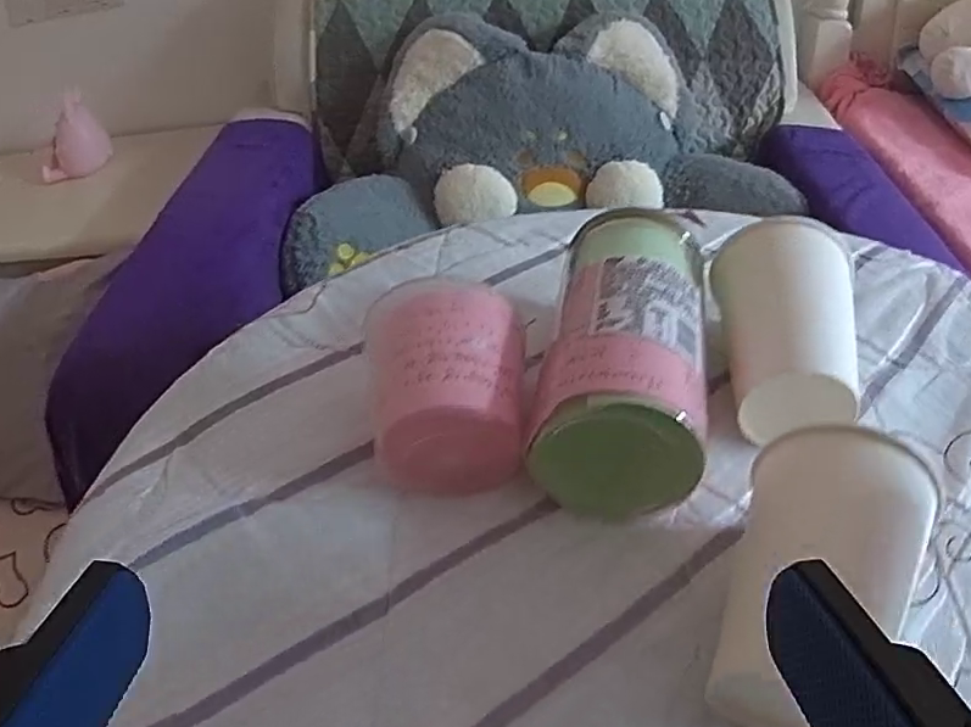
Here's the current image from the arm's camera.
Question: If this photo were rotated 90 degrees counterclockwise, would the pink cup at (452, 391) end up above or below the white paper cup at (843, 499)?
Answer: below

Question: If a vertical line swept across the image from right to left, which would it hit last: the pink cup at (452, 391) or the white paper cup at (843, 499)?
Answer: the pink cup

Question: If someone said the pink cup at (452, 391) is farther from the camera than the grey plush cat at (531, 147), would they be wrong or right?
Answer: wrong

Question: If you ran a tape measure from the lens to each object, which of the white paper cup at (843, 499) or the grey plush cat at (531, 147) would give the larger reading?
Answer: the grey plush cat

